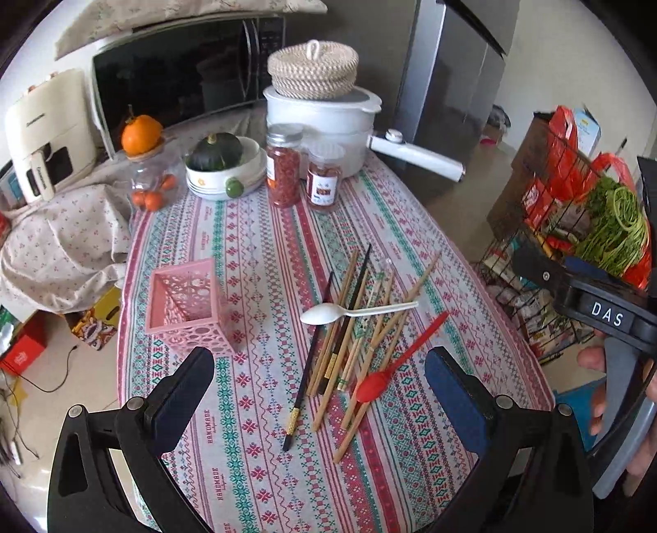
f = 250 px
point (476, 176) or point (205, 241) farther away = point (476, 176)
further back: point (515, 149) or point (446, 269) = point (515, 149)
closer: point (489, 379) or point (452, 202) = point (489, 379)
